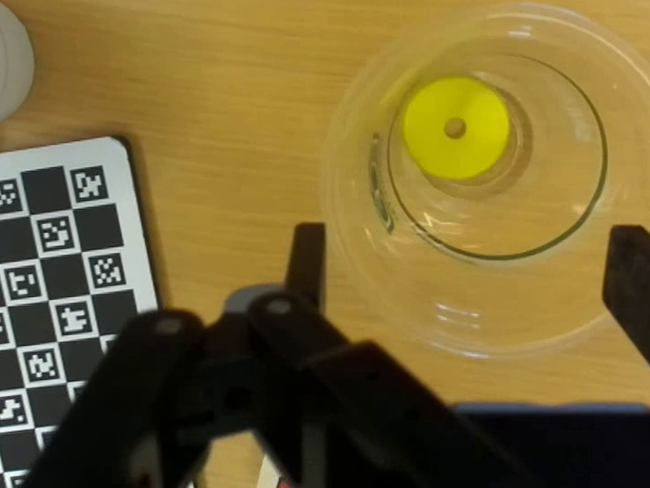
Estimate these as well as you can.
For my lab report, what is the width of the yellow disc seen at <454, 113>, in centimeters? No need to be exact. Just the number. 3
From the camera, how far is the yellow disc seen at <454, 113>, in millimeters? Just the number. 193
